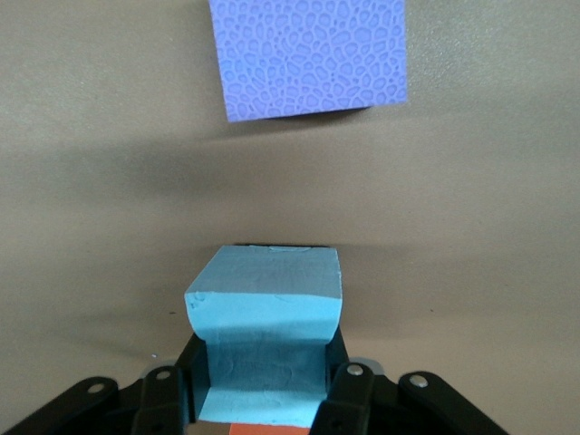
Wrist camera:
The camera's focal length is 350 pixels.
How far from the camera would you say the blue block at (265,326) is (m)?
0.139 metres

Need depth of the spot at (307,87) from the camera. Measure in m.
0.100 metres

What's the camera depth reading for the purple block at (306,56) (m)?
0.098 metres

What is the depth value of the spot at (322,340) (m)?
0.139 metres

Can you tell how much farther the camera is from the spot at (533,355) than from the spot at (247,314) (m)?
0.056 metres

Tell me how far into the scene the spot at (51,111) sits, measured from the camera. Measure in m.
0.167 metres

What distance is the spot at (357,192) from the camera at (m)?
0.172 metres

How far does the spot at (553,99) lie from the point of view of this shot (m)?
0.156 metres

